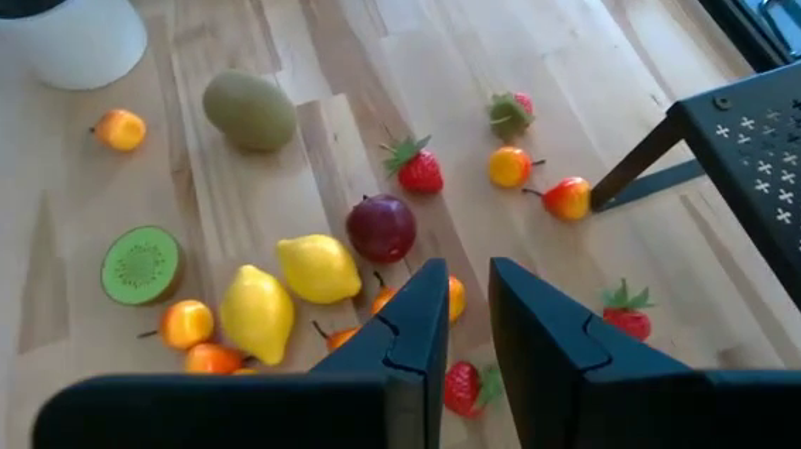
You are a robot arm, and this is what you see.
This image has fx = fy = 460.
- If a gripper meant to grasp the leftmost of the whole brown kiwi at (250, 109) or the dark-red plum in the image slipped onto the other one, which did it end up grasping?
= the dark-red plum
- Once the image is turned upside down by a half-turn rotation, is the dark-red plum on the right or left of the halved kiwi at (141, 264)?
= left
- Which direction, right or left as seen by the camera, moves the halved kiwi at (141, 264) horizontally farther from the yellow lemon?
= left
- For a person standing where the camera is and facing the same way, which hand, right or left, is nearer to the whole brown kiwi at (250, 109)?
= left
